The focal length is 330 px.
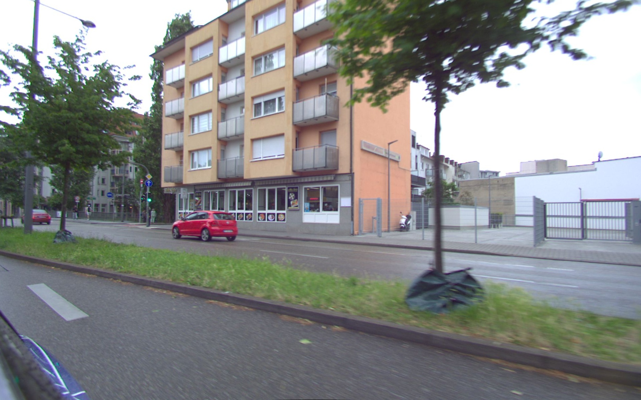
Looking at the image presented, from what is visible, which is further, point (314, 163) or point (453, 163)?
point (453, 163)

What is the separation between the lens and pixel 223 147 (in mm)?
26476

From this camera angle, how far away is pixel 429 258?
10.9m

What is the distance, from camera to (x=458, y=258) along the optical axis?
36.8ft

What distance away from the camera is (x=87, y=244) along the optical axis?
36.5 feet

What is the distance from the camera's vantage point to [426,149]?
62.2 metres

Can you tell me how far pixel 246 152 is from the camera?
23567 millimetres

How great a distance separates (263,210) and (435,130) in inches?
837

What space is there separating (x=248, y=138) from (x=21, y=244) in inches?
562

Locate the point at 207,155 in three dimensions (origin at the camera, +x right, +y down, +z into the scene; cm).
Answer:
(-869, -338, 2676)

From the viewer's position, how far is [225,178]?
82.7 feet

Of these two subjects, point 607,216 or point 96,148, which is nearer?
point 96,148

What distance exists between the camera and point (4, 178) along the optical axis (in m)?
17.5

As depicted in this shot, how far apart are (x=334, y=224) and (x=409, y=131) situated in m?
11.7

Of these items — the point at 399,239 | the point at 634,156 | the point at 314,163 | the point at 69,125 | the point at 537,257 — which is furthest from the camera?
the point at 634,156

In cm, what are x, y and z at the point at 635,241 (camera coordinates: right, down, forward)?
(1610, 210, 1678)

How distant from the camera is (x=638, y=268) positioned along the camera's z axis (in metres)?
9.72

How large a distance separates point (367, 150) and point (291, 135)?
15.9 feet

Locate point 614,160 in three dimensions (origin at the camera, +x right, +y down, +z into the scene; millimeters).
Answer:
(42839, -5355, 47714)

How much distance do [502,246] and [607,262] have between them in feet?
12.6

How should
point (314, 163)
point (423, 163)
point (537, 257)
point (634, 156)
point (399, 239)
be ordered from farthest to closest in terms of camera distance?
1. point (423, 163)
2. point (634, 156)
3. point (314, 163)
4. point (399, 239)
5. point (537, 257)

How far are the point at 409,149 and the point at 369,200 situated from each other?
9886 mm

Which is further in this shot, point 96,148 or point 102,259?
point 96,148
